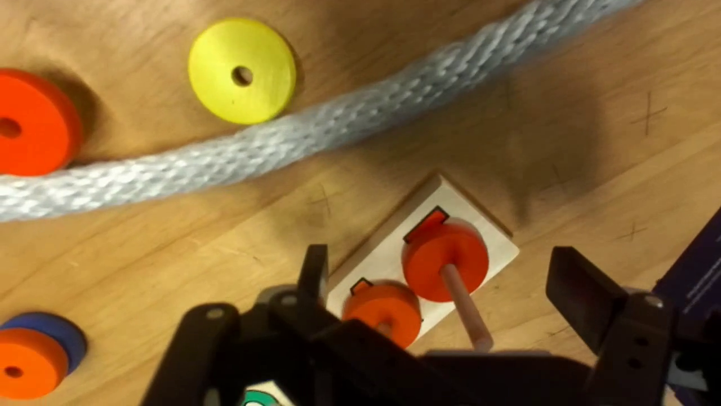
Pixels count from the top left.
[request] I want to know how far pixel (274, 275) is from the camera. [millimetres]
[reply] It's about 197mm away.
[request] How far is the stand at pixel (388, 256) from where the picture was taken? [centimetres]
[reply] Its depth is about 18.4cm.
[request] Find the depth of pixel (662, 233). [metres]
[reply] That's 0.204m.
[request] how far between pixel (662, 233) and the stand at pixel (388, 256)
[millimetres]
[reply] I get 138mm.
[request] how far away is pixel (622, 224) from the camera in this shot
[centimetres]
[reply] Roughly 20.0cm.
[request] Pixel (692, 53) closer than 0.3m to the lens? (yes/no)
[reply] Yes
